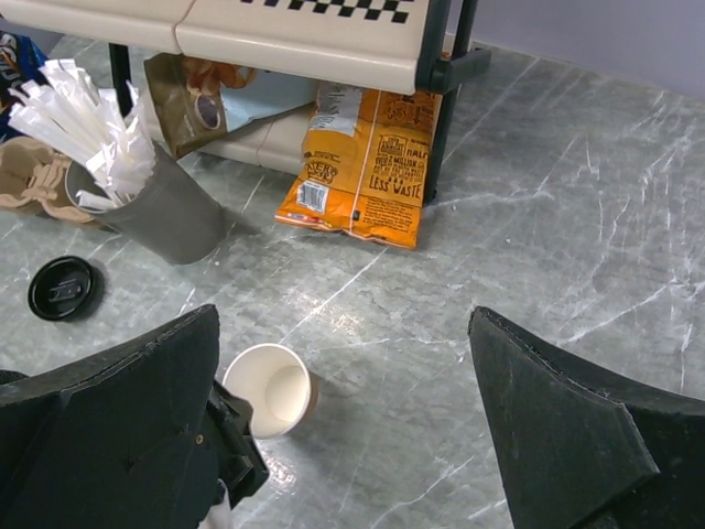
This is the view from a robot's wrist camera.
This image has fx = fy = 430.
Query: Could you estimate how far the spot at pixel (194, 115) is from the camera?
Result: 0.575 m.
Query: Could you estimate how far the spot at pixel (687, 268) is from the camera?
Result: 0.477 m.
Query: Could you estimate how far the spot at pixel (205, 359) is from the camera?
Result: 0.134 m.
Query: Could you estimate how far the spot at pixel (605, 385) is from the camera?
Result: 0.080 m.
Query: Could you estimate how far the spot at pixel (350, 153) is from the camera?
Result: 0.513 m.
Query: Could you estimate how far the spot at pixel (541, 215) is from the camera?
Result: 0.522 m.
